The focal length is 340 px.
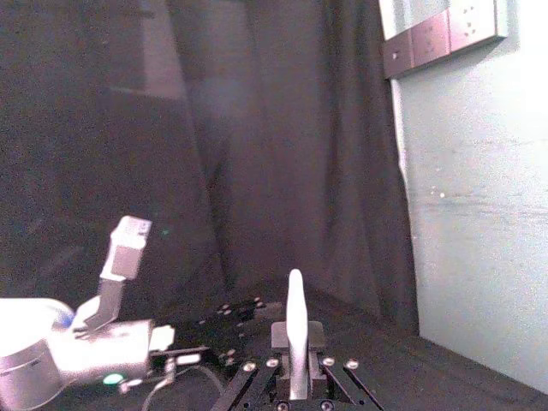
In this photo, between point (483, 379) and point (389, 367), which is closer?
point (483, 379)

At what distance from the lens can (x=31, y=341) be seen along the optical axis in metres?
0.314

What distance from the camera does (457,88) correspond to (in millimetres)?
705

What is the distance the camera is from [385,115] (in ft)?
2.725

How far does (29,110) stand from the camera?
0.660 m

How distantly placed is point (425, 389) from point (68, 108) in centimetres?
78.6

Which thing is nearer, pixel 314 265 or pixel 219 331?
pixel 219 331

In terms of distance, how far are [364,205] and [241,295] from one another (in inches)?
15.01

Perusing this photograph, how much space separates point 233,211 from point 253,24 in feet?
1.429

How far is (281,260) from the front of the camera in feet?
2.890

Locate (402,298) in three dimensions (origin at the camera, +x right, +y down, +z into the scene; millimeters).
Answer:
(332, 237, 863)

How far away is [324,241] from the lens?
0.883 m

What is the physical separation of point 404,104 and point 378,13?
0.226 metres

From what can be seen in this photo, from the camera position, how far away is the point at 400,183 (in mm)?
841

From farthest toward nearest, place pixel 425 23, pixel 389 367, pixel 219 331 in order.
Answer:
pixel 425 23, pixel 389 367, pixel 219 331

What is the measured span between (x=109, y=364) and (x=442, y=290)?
2.496 ft

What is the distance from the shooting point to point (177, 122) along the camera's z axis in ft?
2.444

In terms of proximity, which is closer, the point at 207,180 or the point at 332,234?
the point at 207,180

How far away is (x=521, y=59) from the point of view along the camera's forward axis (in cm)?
59.7

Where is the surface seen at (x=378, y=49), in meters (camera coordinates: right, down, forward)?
(0.255, -0.381, 0.812)

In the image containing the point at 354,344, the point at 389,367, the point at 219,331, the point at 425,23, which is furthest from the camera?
the point at 425,23

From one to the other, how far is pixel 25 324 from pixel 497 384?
52.6 centimetres

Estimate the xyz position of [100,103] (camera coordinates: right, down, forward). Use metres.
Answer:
(-0.359, -0.214, 0.696)
